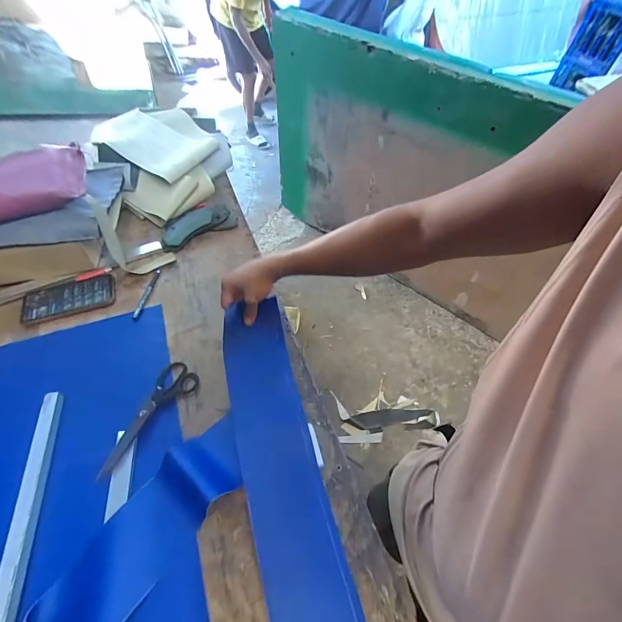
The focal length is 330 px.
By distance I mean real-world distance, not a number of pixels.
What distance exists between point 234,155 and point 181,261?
2.175 meters

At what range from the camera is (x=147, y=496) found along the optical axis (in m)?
0.473

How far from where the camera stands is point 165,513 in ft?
1.548

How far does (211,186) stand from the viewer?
0.844 meters

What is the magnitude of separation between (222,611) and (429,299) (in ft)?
5.315

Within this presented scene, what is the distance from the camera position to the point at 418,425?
1.442 metres

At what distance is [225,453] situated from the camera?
0.511 metres

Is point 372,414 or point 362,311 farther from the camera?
point 362,311

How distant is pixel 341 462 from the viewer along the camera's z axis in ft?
1.690

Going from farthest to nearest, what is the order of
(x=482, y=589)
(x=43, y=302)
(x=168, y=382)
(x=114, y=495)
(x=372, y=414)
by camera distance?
(x=372, y=414)
(x=43, y=302)
(x=168, y=382)
(x=114, y=495)
(x=482, y=589)

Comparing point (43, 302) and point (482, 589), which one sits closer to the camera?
point (482, 589)

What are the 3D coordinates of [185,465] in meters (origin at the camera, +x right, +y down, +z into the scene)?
(-0.187, 0.231, 0.491)

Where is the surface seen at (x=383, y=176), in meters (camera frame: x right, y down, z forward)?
(0.334, -0.623, 1.520)

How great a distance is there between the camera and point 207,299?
2.266 feet

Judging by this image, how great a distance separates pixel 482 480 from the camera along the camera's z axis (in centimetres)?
27.8

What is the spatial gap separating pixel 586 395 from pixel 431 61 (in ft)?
4.388

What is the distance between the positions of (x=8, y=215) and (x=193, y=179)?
1.231 feet

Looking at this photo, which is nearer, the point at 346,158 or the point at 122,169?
the point at 122,169

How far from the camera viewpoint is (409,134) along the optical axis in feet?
4.287

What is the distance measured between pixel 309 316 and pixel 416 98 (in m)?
1.030

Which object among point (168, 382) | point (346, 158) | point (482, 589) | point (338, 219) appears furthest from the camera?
point (338, 219)

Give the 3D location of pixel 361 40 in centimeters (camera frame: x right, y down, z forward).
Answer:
(18.5, -99.3, 120.8)

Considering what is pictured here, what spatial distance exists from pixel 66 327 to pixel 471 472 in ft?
2.333
